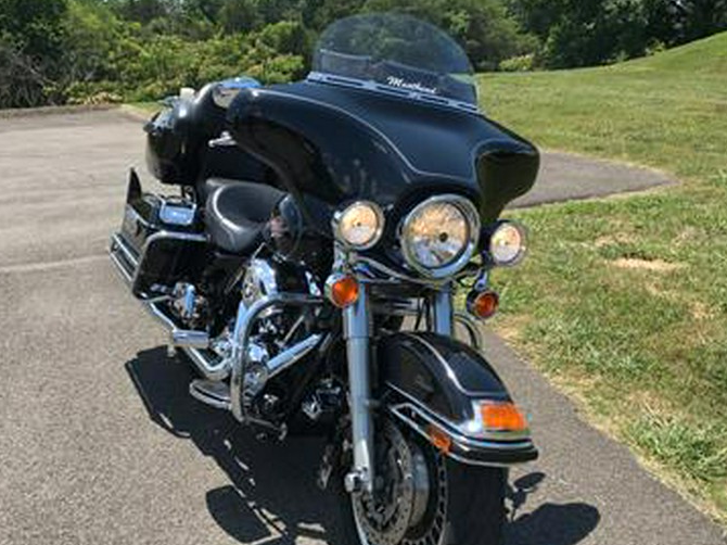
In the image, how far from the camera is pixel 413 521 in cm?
271

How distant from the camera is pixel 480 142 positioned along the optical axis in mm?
3019

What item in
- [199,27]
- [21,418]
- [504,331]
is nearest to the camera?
[21,418]

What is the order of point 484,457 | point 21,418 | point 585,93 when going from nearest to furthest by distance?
point 484,457 → point 21,418 → point 585,93

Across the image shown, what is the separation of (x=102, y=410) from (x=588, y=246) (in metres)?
4.04

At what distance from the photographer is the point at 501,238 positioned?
118 inches

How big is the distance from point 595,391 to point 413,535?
194 centimetres

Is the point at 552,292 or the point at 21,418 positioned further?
the point at 552,292

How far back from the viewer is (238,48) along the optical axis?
31136mm

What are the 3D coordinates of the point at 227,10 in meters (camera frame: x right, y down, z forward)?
(-12.05, -23.19, 77.82)

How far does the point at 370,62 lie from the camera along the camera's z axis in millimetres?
3237

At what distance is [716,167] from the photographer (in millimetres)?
9802

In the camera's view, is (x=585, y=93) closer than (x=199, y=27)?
Yes

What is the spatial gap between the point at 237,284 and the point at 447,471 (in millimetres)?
1604

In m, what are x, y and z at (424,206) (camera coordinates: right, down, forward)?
(0.19, -0.20, 2.70)

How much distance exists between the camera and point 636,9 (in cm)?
4682

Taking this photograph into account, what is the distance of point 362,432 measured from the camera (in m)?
2.80

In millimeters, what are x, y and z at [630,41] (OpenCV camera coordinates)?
(14086, -12156, 47023)

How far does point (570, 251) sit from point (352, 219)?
4.27 meters

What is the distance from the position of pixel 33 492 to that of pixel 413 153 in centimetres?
200

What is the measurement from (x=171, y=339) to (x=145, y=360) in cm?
107

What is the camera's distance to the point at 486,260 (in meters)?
3.05

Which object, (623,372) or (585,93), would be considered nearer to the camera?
(623,372)
